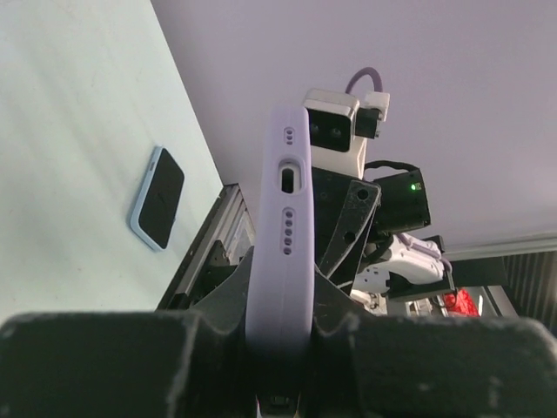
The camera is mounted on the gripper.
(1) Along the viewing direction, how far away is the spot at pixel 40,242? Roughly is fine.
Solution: about 33 cm
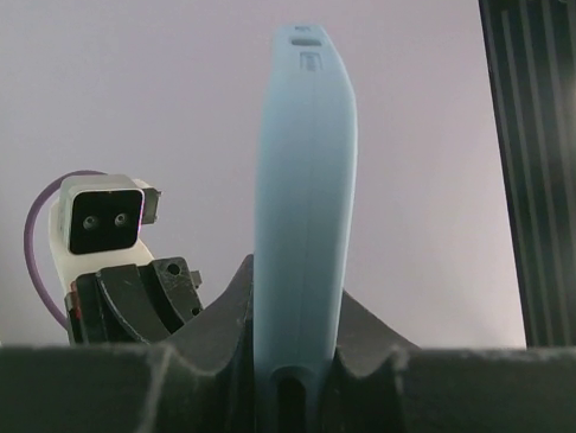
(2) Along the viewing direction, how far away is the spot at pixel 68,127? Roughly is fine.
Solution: about 75 cm
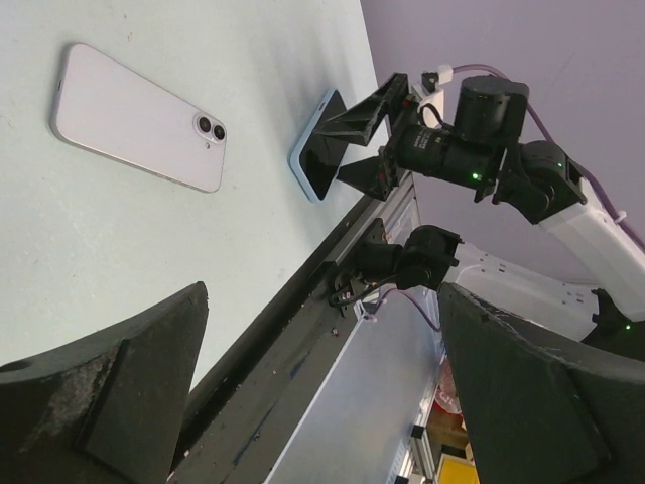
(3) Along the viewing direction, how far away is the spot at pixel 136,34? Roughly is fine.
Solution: about 31 cm
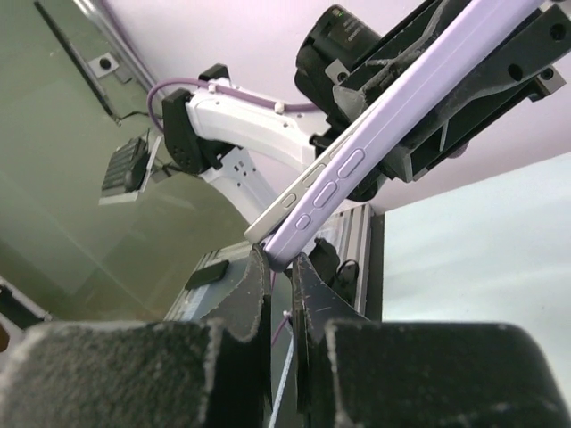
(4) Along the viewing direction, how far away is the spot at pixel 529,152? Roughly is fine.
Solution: about 69 cm
